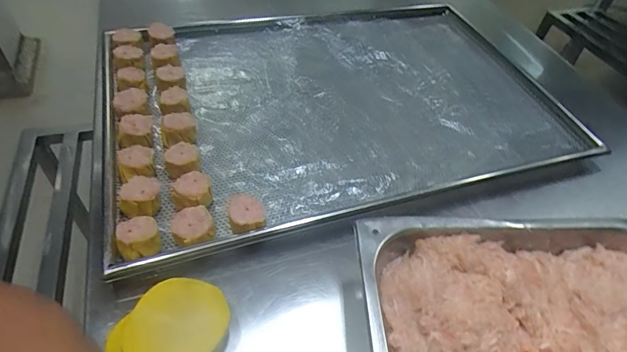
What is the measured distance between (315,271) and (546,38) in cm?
160.9

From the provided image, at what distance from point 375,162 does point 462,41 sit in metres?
0.38

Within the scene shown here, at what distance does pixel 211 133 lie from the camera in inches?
20.31

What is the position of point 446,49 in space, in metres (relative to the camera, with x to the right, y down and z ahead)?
(0.239, -0.227, 0.686)

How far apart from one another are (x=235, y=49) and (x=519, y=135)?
454mm

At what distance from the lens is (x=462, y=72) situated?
2.125 ft

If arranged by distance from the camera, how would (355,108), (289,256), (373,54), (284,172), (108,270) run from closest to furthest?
(108,270), (289,256), (284,172), (355,108), (373,54)

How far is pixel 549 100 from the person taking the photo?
0.61 m

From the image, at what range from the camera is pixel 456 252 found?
13.36 inches

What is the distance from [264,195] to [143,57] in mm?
305

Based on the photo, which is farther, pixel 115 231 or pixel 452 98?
pixel 452 98

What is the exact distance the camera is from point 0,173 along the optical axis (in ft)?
5.15

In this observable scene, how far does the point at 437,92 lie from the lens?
0.60 metres

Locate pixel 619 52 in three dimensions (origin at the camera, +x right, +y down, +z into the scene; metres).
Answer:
(1.226, -0.496, 1.497)

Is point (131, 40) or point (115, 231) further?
point (131, 40)

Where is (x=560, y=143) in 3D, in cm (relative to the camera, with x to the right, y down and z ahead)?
(35.4, -4.7, 54.0)

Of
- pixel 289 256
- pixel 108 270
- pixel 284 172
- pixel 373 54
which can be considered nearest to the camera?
pixel 108 270

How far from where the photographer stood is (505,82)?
0.64m

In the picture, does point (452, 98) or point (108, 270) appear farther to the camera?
point (452, 98)

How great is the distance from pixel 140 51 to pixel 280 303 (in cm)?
42.6

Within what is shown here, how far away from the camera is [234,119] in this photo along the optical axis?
0.54 metres

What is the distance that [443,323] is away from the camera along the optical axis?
30.5cm

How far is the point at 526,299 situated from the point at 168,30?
22.43 inches
